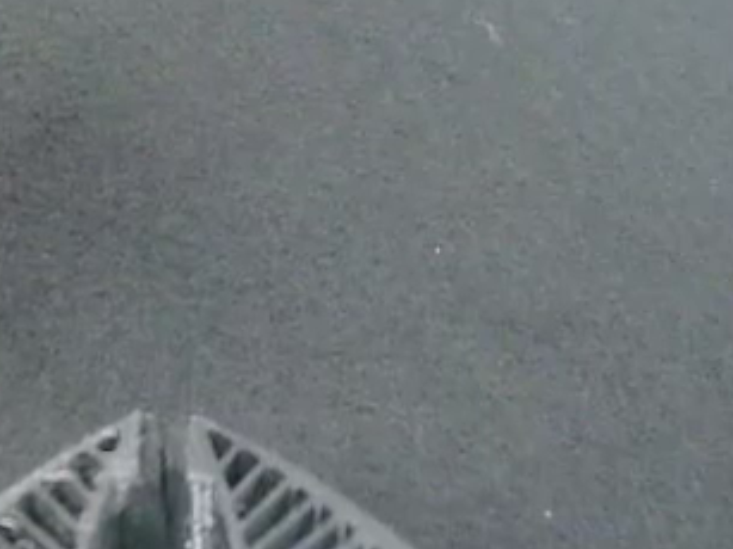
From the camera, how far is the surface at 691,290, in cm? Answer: 29.5 centimeters
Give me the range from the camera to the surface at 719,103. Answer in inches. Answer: 13.5 inches
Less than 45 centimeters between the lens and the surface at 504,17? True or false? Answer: true
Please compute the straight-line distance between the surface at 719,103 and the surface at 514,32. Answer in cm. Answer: 6.6 centimeters
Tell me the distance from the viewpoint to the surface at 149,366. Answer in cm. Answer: 23.5 centimeters
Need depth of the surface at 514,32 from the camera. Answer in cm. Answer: 33.5 centimeters
